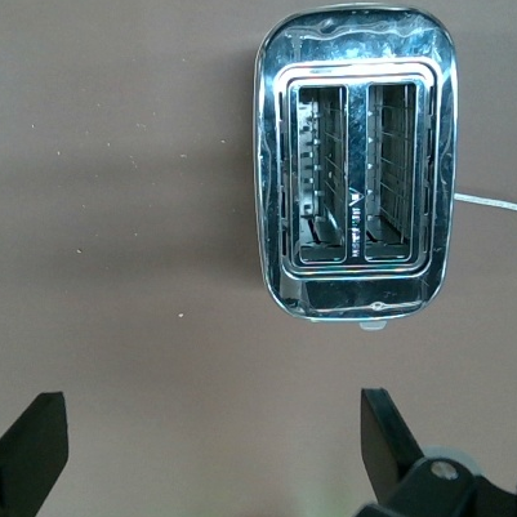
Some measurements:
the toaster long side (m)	0.25
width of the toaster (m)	0.16
